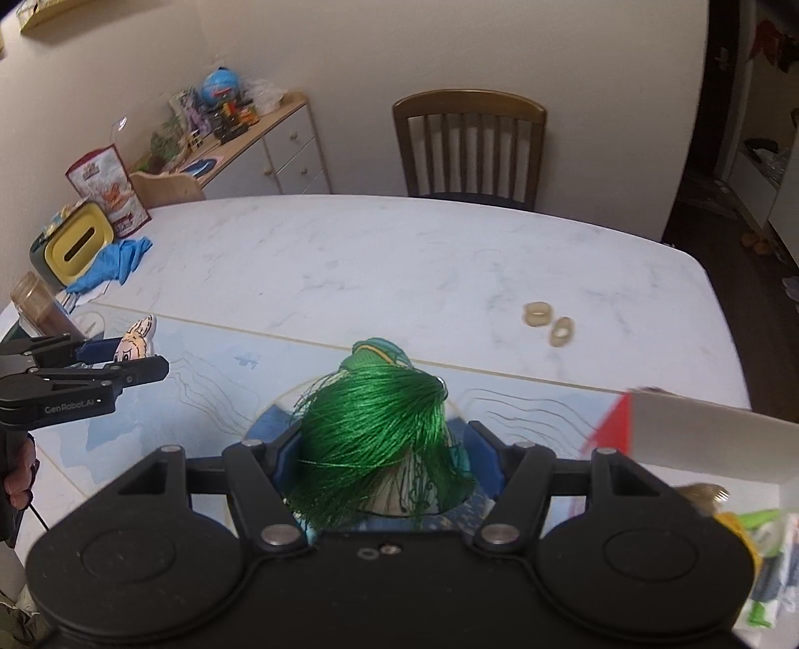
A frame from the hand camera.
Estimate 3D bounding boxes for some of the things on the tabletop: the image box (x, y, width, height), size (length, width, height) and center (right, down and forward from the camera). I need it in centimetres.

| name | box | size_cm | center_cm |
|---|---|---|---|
| beige tape roll | [549, 317, 26, 30] | [2.6, 1.9, 1.6] | [17.5, 0.7, 37.5] |
| beige tape roll | [523, 302, 30, 25] | [2.9, 2.0, 1.6] | [15.3, -1.0, 39.3] |

